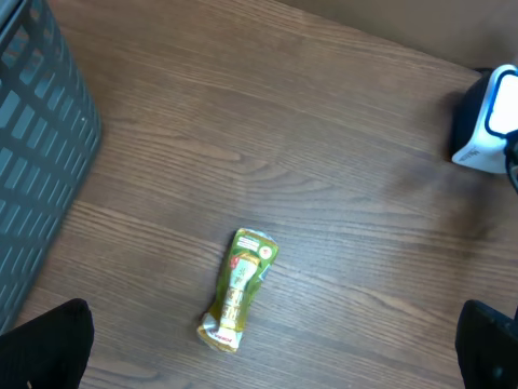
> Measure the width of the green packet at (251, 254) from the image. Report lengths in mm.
45mm.
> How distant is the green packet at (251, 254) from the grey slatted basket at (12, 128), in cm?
25.1cm.
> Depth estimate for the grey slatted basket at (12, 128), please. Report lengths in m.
0.254m.
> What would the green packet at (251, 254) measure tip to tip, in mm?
136mm.
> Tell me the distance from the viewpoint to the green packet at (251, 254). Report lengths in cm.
39.9cm.
